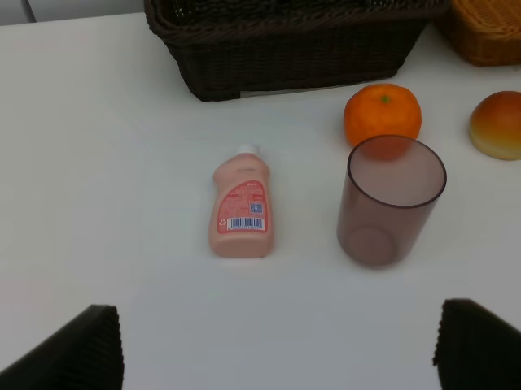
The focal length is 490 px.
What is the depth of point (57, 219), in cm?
43.6
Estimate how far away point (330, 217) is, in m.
0.45
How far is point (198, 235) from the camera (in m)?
0.43
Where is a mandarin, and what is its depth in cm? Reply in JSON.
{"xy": [383, 114], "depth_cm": 45.8}
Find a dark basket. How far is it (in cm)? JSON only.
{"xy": [301, 68], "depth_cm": 51.4}
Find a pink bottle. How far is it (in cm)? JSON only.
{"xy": [242, 213], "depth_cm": 41.0}
